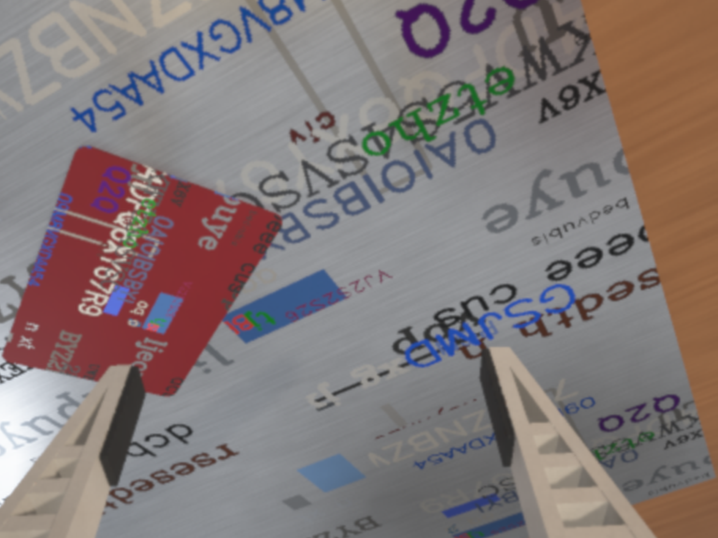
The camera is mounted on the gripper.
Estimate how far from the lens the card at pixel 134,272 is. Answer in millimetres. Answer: Maybe 187mm.
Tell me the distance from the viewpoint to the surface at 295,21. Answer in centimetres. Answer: Close to 14.5cm.
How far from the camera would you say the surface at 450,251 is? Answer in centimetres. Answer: The surface at 450,251 sits about 19.8cm away.
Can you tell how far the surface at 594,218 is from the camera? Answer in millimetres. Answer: Somewhere near 195mm.
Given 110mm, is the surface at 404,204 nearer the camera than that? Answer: No.
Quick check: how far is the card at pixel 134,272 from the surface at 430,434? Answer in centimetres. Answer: The distance is about 13.5cm.
